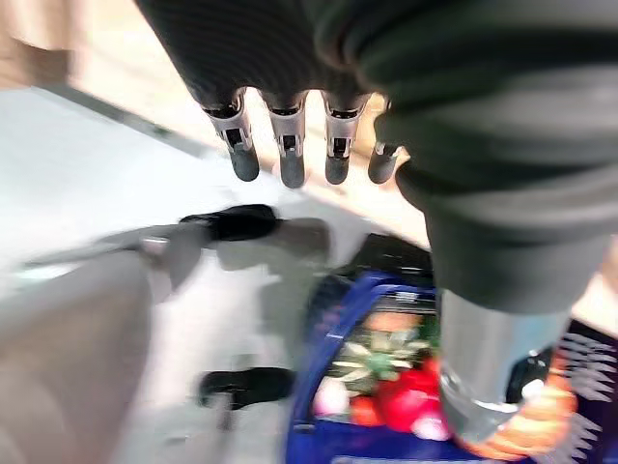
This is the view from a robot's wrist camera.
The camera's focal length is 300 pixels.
- I want to know how far the spot at (519,26) is from the camera.
- I'd say 3.1 centimeters.
- How far does the spot at (240,98) sit from the spot at (572,363)?
- 53.5 centimeters or so.
- how far is it the spot at (519,26) to the spot at (27,366)
- About 16.5 centimeters.
